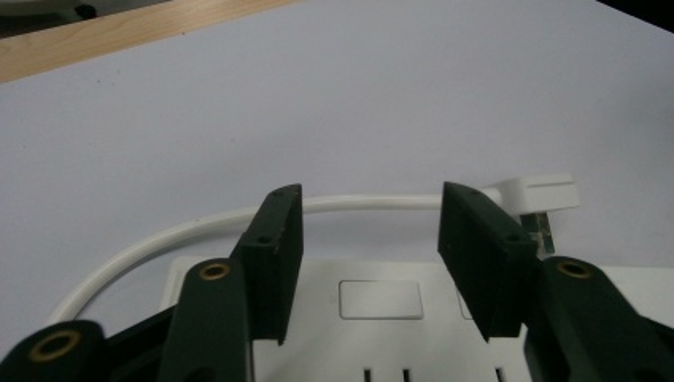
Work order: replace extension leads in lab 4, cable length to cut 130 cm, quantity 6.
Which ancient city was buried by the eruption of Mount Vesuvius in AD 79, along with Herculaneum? Pompeii
Checking: how far is the plug near (539, 194) from my camera right now? Reply in plain English. The estimated depth of the plug near (539, 194) from the camera is 0.151m.
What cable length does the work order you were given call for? The work order calls for a cable length of 130 cm.
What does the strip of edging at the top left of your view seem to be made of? Light-coloured wood
How much is the distance from the point at (317, 77) to the plug near (539, 194)? Reply in plain English. The straight-line distance between the point at (317, 77) and the plug near (539, 194) is 0.161m.
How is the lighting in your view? It's rather dim and flat, with soft shadows.
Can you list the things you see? Dark gripper fingers, a white power strip, a white cable with a plug, and a pale tabletop with a wooden edge
